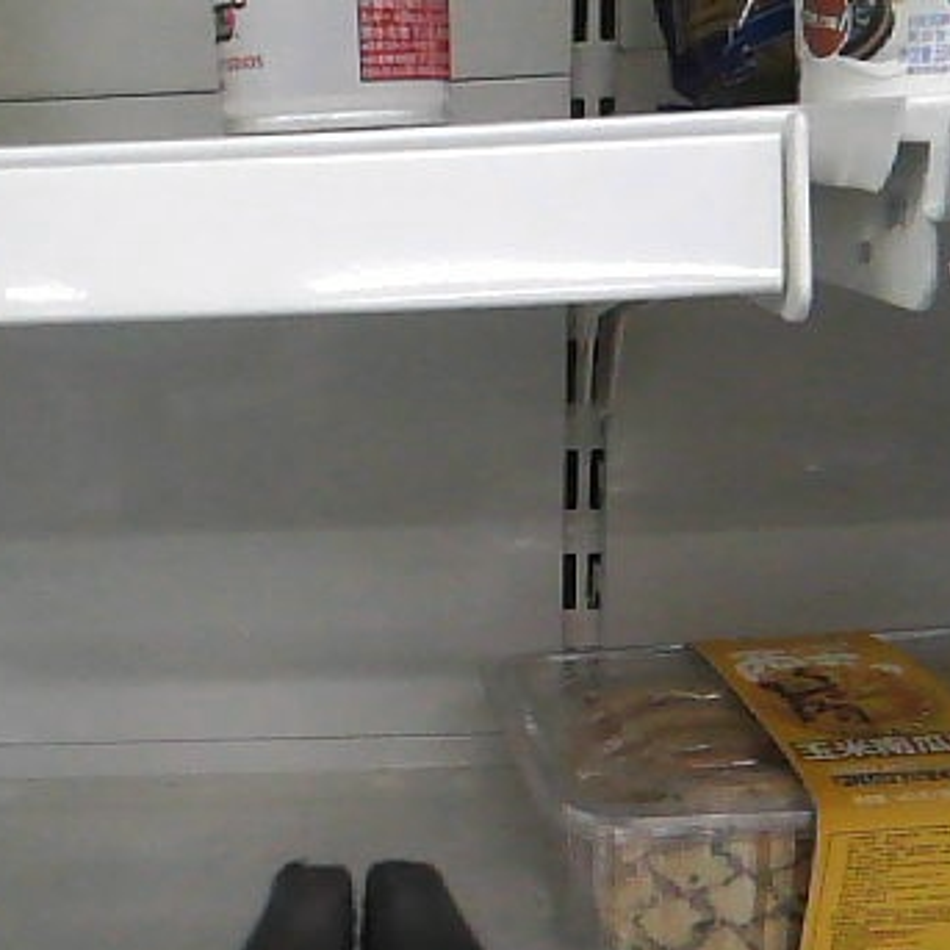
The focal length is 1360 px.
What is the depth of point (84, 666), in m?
0.671
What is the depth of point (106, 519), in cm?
64.4
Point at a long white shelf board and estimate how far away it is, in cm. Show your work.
Pixel: (641, 206)
Endpoints: (139, 144), (142, 316)
Size in the image = √((142 - 139)² + (316 - 144)²) = 172 px
True size ≈ 3.1 cm
Distance from the camera = focal length × true size / size in the image = 1360 × 3.1 / 172 = 24.5 cm
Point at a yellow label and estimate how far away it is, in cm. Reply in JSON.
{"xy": [929, 804], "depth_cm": 43.1}
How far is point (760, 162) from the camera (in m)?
0.242
